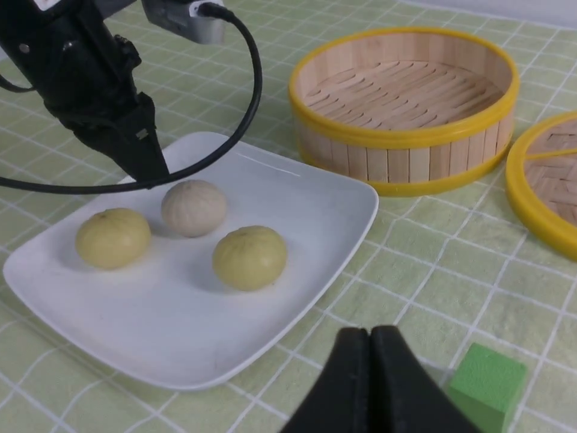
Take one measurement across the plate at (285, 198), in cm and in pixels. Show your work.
Actual size ≈ 24.6 cm
Edge pixels: (74, 344), (338, 175)
Size in the image = √((338 − 74)² + (344 − 175)²) = 313 px
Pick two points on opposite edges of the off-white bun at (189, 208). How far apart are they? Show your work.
Actual size ≈ 5.2 cm
Edge pixels: (161, 208), (227, 208)
Size in the image = 227 − 161 = 66 px
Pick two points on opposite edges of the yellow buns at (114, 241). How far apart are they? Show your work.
Actual size ≈ 4.5 cm
Edge pixels: (103, 212), (123, 266)
Size in the image = √((123 − 103)² + (266 − 212)²) = 58 px
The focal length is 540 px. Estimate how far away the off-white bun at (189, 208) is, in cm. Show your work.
Distance from the camera = focal length × actual size / size in the image = 540 × 5.2 / 66 = 42.5 cm
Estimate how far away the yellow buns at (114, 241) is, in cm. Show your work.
Distance from the camera = focal length × actual size / size in the image = 540 × 4.5 / 58 = 41.9 cm
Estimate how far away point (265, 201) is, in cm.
50.3
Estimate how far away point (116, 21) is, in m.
0.89
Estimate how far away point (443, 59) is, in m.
0.60
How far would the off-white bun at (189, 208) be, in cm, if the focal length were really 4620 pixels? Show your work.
Distance from the camera = focal length × actual size / size in the image = 4620 × 5.2 / 66 = 364.0 cm
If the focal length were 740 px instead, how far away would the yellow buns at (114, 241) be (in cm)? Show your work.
Distance from the camera = focal length × actual size / size in the image = 740 × 4.5 / 58 = 57.4 cm
